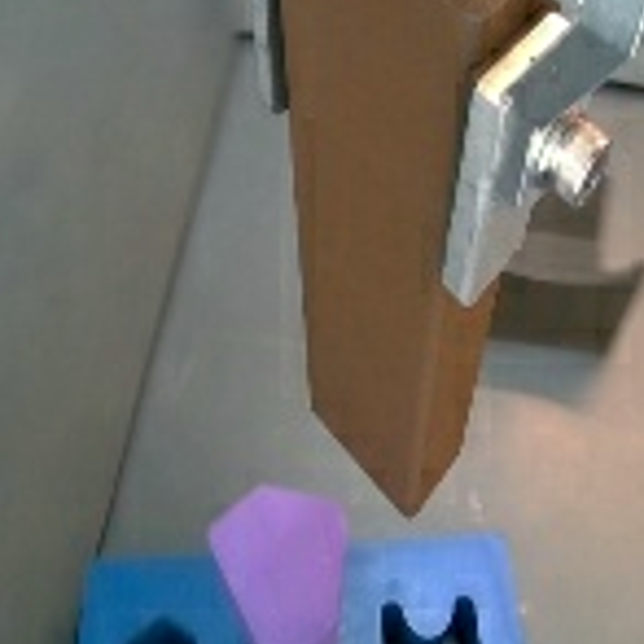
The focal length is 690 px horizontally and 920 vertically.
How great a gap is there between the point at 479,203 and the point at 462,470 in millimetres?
356

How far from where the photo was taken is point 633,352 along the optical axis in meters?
0.497

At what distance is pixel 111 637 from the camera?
35.9 cm

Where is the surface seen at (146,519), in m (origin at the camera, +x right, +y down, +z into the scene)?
(-0.111, 0.094, 0.440)

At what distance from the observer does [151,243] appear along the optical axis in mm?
505

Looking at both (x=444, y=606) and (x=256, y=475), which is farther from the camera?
(x=256, y=475)

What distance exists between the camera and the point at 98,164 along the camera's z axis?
0.483 meters

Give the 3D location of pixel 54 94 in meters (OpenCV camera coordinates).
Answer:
(-0.182, -0.116, 0.467)

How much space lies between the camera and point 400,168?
0.441 feet

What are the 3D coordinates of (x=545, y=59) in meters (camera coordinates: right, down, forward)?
(0.033, -0.029, 0.100)

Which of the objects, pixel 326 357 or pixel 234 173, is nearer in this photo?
pixel 326 357

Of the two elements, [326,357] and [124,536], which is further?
[124,536]

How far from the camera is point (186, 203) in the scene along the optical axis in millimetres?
540

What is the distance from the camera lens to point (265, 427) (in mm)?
469

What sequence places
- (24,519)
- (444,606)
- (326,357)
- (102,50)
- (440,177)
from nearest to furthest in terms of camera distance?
(440,177) < (326,357) < (444,606) < (24,519) < (102,50)

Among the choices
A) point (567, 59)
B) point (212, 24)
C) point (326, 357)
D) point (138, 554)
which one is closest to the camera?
point (567, 59)

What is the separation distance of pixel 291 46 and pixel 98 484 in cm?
34.0

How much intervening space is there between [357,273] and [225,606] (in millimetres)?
238

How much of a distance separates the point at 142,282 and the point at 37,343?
9.0cm

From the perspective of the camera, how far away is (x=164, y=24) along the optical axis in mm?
564

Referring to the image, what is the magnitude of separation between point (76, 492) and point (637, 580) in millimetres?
348

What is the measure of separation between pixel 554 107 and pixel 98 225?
16.41 inches

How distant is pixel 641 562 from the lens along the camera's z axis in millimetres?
429
